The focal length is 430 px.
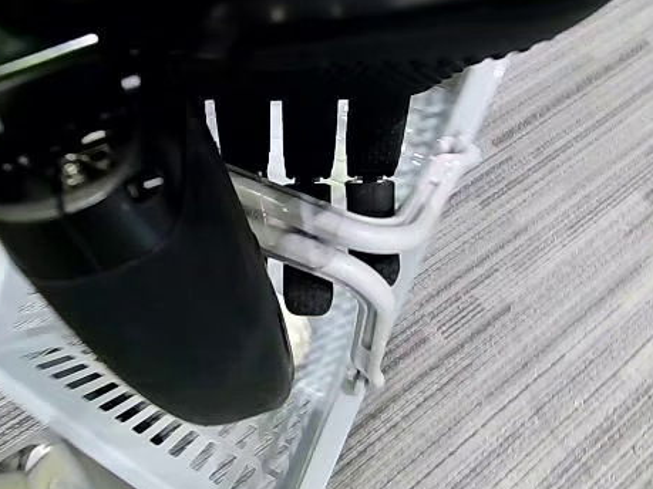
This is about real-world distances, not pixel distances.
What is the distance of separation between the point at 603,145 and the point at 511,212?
234mm

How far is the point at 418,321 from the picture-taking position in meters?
0.645

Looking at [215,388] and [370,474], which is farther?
[370,474]

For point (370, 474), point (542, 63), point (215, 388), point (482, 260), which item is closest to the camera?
point (215, 388)

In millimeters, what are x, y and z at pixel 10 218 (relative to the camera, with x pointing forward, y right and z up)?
(48, -39, 3)

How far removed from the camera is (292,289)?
12.6 cm

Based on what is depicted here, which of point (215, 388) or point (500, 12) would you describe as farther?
point (215, 388)

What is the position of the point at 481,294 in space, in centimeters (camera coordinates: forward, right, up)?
(67.7, 23.0, -7.5)

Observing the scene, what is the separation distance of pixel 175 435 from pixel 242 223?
24.2 centimetres

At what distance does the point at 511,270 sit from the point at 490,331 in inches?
4.14

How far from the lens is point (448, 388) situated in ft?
2.050

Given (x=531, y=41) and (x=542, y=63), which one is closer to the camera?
(x=531, y=41)

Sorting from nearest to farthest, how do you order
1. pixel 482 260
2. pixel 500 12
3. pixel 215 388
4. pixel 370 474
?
pixel 500 12 → pixel 215 388 → pixel 370 474 → pixel 482 260

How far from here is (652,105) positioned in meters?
0.860

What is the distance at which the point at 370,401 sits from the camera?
1.961ft

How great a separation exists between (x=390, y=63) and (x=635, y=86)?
3.352 ft

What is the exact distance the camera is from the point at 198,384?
0.256 ft

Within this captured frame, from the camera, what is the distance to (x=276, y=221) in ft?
0.343

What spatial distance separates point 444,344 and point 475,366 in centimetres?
5.1

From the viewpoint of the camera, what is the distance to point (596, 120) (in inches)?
32.44

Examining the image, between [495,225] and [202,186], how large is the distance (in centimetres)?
71.7

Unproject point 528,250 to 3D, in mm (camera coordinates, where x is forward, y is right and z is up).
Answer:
(715, 313, -9)

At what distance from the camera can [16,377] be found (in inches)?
9.89
